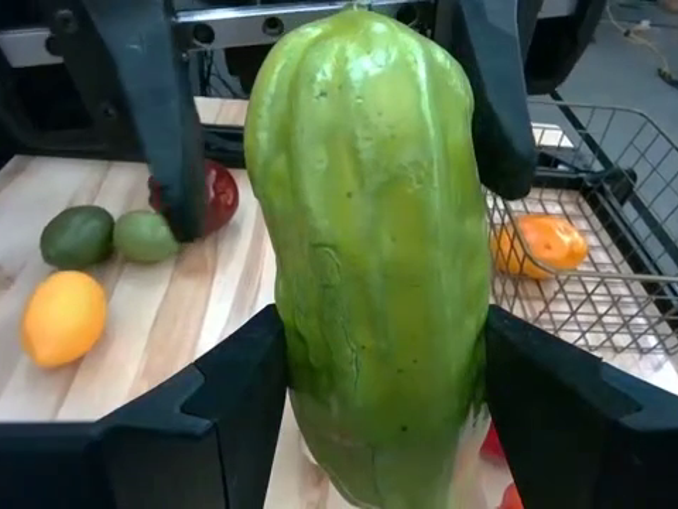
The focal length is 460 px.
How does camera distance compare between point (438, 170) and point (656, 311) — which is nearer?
point (438, 170)

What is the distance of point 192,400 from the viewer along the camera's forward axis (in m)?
0.06

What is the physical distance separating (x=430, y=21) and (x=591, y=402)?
11.2 cm

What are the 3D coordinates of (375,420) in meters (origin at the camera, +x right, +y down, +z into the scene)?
(0.007, 0.032, 0.089)

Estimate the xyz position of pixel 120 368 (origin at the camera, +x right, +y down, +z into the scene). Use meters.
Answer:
(-0.172, 0.089, 0.364)

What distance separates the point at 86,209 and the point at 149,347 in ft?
0.48

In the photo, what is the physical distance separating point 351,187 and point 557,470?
0.06 metres

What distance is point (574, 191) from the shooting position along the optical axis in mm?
598

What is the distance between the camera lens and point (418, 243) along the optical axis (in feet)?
0.26

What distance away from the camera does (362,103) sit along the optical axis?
73mm

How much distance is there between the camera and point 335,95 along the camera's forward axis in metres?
0.07

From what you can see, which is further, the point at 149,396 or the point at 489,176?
the point at 489,176

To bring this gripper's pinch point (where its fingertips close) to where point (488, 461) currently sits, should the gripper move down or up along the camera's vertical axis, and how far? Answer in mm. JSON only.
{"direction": "down", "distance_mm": 133}

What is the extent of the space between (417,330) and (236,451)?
36mm

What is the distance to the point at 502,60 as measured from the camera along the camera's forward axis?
9.5cm

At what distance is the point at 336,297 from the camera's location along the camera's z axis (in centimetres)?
8.2

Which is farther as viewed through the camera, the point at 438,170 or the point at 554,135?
the point at 554,135

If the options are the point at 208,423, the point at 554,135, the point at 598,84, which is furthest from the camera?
the point at 598,84

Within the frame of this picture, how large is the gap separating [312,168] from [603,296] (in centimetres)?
48.2

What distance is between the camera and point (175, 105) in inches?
3.46

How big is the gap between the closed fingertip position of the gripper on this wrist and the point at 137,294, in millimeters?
365

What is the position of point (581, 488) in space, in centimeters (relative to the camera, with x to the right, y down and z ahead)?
(3.5, 3.4, 6.6)

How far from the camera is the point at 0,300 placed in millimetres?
401

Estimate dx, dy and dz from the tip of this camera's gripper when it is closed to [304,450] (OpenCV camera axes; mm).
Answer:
(-37, 121, 216)

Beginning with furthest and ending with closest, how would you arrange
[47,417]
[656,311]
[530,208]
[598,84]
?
[598,84] > [530,208] > [656,311] > [47,417]

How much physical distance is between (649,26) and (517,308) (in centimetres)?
468.7

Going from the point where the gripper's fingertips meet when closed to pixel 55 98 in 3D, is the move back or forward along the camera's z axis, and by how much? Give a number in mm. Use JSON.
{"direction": "forward", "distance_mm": 37}
